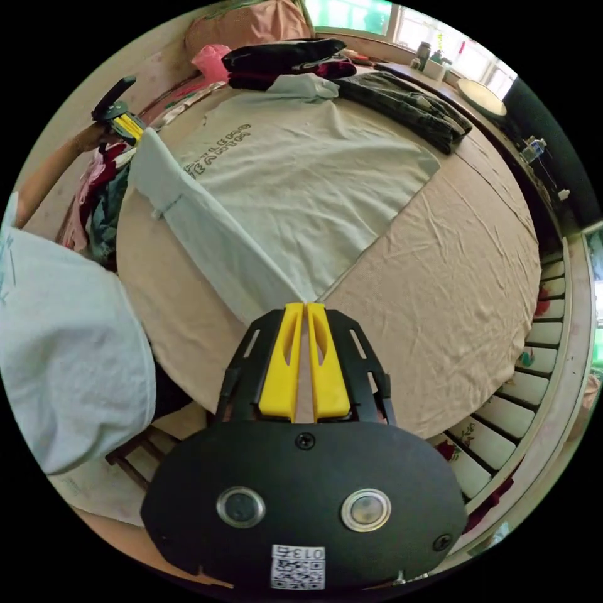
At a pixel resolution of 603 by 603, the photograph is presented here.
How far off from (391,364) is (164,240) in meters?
0.40

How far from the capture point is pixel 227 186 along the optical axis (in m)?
0.23

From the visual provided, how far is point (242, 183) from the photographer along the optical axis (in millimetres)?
227

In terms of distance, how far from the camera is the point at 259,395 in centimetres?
6.2

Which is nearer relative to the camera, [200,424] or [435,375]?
[435,375]

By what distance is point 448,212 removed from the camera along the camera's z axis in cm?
21.6

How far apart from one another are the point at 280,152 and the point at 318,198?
12.1cm

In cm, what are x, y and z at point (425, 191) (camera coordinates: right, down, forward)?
(20.8, -19.4, 21.9)

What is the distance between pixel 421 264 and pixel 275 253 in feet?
0.67

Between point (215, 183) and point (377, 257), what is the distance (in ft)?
0.92

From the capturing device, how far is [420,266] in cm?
21.4

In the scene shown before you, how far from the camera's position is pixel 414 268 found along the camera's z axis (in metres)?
0.21

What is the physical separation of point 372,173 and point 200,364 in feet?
1.27

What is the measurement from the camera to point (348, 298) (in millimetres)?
216

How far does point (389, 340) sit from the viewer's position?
8.31 inches

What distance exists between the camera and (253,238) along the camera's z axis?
221 mm

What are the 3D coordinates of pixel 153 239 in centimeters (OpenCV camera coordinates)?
(-27.0, -11.9, 23.8)

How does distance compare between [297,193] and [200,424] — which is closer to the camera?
[297,193]

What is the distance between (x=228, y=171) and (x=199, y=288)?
0.20 meters

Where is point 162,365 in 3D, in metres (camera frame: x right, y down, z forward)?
(-0.232, 0.098, 0.227)

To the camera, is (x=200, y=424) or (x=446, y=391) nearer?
(x=446, y=391)
